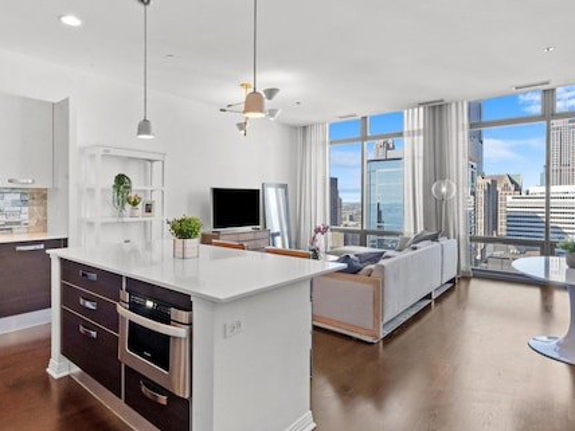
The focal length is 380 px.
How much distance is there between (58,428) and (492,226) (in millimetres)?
6617

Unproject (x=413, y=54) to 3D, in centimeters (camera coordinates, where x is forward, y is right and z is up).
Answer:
(433, 141, 183)

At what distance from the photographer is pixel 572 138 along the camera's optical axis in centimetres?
593

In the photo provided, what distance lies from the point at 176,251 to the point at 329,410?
143 centimetres

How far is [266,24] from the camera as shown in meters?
3.48

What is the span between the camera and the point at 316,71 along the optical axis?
486cm

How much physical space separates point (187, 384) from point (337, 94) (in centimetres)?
517

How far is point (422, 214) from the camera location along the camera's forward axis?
703 centimetres

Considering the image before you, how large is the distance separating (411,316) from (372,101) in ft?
12.2

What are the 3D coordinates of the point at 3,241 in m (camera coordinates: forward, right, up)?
(3.59, -2.79, -0.25)

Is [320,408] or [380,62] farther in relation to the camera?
[380,62]

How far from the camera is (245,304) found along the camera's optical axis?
181cm

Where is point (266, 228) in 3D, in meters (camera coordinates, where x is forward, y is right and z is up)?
(7.53, -0.43, -0.26)

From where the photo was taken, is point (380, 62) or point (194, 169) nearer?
point (380, 62)

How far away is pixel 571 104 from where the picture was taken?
19.3 feet

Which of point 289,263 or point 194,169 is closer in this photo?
point 289,263

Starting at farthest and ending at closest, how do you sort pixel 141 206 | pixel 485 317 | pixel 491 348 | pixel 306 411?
1. pixel 141 206
2. pixel 485 317
3. pixel 491 348
4. pixel 306 411

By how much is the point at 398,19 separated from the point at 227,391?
334cm

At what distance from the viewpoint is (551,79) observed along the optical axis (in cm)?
529

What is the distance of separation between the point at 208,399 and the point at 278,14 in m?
3.04

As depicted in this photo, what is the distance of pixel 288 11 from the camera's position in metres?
3.23

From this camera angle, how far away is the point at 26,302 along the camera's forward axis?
3.76 meters

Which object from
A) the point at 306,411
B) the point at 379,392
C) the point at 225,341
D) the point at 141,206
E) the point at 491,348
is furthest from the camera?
the point at 141,206
